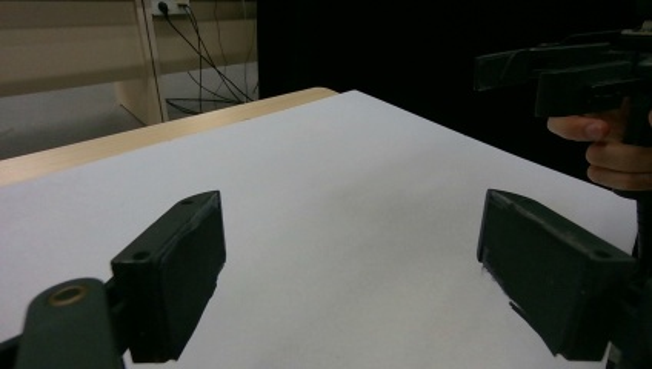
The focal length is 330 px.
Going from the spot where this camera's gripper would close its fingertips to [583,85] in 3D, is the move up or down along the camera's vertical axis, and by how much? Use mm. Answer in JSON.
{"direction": "up", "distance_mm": 57}

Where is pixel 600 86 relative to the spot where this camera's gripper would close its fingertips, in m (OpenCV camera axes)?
(0.126, -0.056, 0.050)

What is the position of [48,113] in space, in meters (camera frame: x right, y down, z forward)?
(-1.571, -0.407, 1.872)

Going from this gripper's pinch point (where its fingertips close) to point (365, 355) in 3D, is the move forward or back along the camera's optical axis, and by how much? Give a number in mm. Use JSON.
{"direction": "forward", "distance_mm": 127}

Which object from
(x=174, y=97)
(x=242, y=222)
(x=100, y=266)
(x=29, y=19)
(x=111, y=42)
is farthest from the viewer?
(x=174, y=97)

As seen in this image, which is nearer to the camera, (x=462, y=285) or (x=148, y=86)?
(x=462, y=285)

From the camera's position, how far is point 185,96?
83.54 inches

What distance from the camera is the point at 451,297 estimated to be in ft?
0.96

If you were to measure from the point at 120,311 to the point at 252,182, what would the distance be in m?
0.34

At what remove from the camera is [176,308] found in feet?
0.23

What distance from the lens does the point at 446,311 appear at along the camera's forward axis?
28.0 cm

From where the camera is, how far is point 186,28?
5.103 ft

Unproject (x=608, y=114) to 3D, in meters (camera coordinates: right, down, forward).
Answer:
(0.195, -0.049, 0.229)

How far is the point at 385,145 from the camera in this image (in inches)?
20.57

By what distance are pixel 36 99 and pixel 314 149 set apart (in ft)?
7.64

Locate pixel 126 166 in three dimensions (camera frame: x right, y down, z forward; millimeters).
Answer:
(-239, -22, 398)

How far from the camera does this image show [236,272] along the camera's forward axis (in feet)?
0.95

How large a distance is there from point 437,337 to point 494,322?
0.184 ft

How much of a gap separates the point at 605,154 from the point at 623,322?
0.22 meters

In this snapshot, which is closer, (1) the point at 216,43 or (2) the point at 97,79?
(2) the point at 97,79

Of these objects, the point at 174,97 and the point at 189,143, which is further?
the point at 174,97

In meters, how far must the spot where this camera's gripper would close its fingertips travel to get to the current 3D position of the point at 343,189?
0.30

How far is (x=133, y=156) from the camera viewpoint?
418mm

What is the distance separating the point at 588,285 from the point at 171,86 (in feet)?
7.83

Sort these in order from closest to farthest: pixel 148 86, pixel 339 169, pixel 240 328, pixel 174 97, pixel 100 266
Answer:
pixel 240 328 → pixel 100 266 → pixel 339 169 → pixel 148 86 → pixel 174 97

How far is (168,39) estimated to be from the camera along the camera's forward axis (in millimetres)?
1521

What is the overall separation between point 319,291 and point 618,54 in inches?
10.49
